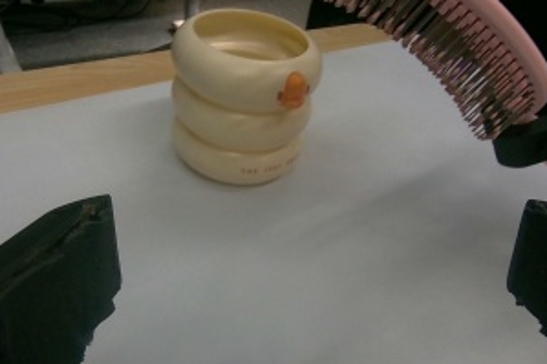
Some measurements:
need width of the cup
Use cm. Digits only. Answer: 9.4
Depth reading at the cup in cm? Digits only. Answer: 24.0
